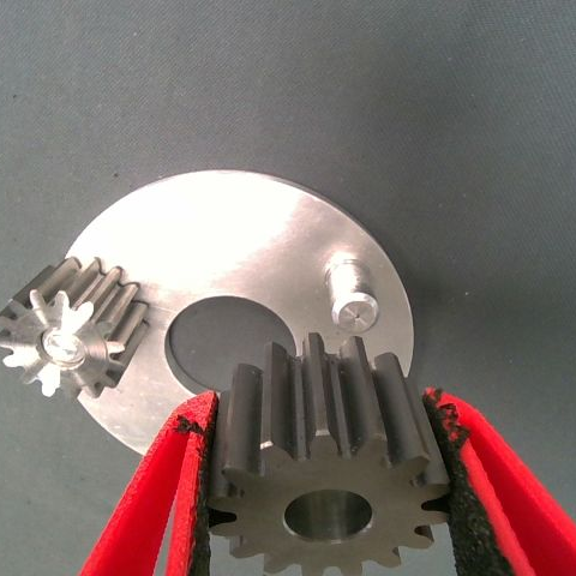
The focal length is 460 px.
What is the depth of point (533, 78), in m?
0.139
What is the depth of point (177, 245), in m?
0.159
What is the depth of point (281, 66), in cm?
14.0
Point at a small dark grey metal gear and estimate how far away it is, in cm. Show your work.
Pixel: (328, 474)
Edge pixels: (213, 449), (443, 463)
Size in pixels = sqrt((443 - 213)^2 + (463 - 449)^2) = 230 px
Physical size ≈ 4.0 cm
Distance = focal length * physical size / size in pixels = 460 * 4.0 / 230 = 8.0 cm
